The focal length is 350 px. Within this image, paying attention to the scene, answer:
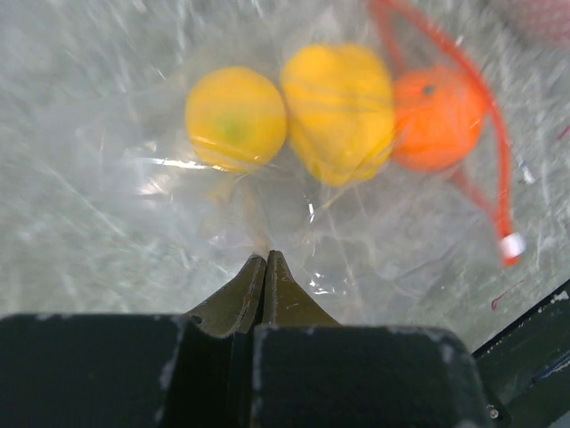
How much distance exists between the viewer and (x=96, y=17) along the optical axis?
0.849ft

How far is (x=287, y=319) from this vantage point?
0.078m

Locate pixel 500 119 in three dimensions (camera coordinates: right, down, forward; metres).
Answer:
(0.191, -0.086, 0.304)

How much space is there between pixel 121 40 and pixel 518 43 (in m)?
0.325

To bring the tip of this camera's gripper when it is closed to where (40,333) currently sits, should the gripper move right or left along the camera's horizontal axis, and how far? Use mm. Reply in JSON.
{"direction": "left", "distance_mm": 17}

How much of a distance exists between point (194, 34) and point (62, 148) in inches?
5.42

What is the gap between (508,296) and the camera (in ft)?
1.116

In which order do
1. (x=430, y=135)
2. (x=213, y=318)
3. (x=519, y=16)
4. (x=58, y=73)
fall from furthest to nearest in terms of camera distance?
(x=519, y=16)
(x=58, y=73)
(x=430, y=135)
(x=213, y=318)

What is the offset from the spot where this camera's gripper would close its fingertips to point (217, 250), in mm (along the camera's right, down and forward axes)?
(-51, 12, 153)

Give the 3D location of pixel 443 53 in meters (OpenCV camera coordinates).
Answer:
(0.133, -0.135, 0.288)

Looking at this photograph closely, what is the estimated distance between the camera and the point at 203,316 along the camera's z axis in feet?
0.258

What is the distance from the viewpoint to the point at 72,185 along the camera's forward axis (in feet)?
0.920

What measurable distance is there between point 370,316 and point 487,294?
0.118 meters

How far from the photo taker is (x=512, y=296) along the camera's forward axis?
340 millimetres

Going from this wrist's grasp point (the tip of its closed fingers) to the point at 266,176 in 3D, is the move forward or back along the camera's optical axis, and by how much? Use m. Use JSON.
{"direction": "forward", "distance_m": 0.145}

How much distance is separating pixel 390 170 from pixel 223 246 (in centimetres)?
16.0

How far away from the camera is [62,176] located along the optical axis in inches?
10.95

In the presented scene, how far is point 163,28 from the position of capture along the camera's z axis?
0.868 feet

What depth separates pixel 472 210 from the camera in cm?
31.8

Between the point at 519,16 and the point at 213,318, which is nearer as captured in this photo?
the point at 213,318

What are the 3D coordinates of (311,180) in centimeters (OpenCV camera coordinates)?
(2.4, -3.0, 29.8)

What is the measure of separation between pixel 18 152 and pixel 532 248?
0.460m

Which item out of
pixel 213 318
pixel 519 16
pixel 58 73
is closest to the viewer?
pixel 213 318

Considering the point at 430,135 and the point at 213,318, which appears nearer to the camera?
the point at 213,318

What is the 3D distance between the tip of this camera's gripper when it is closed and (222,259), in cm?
16.4

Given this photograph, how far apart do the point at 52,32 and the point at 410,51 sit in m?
0.278

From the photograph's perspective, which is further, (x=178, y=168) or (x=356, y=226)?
(x=356, y=226)
